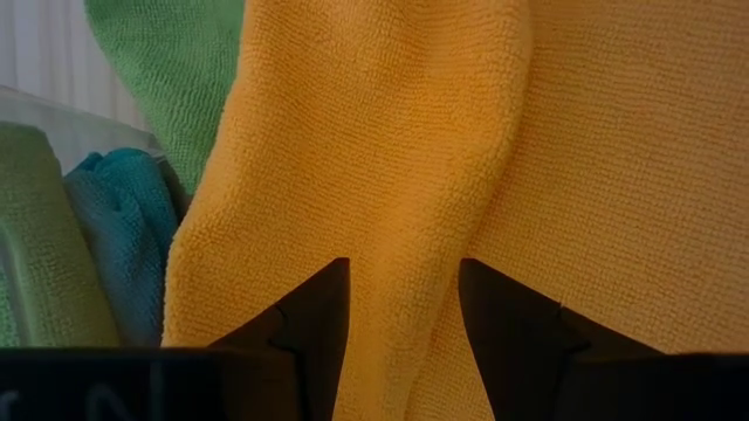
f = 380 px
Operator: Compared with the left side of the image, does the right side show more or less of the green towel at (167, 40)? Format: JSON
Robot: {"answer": "less"}
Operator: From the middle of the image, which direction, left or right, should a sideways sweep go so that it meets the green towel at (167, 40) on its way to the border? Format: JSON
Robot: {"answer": "left"}
